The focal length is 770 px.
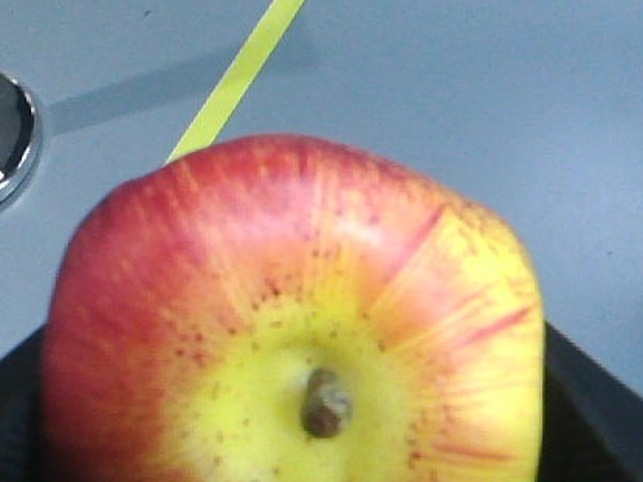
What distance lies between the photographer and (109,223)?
0.334 feet

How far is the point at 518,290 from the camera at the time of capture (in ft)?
0.331

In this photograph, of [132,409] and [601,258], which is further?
[601,258]

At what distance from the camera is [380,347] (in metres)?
0.096

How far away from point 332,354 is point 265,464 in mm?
15

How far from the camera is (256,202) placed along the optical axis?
3.95 inches

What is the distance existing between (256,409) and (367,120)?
117.5cm

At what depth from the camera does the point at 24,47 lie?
131.4 cm

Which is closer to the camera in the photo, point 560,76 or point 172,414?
point 172,414

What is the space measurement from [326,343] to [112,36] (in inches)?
52.12

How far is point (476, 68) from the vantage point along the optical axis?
127.5cm

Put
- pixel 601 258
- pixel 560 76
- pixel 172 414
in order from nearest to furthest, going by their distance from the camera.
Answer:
pixel 172 414 < pixel 601 258 < pixel 560 76

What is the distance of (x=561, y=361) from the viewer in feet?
0.342

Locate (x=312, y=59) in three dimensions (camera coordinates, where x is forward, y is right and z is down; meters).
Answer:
(1.295, -0.016, -0.312)

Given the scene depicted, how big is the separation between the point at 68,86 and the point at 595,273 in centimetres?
89.6

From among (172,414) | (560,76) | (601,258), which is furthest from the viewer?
(560,76)

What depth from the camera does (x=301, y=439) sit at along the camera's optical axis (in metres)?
0.097

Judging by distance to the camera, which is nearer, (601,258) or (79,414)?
(79,414)

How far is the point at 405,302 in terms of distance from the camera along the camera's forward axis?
0.315ft

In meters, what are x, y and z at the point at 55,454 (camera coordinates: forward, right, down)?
(0.098, -0.033, 0.026)

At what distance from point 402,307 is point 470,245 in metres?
0.013

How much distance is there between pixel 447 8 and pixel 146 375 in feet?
4.336

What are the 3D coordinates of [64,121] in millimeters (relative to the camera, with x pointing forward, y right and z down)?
(1256, -428, -199)
